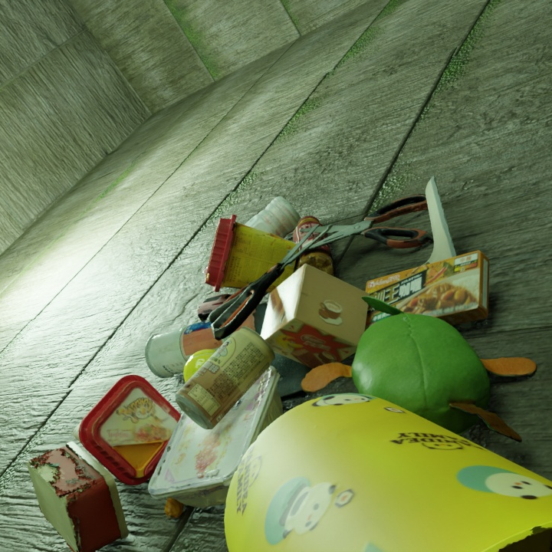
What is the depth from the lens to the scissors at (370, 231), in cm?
103.8
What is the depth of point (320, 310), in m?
0.81
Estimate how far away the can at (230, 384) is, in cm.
81.0
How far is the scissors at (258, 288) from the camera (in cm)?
91.6
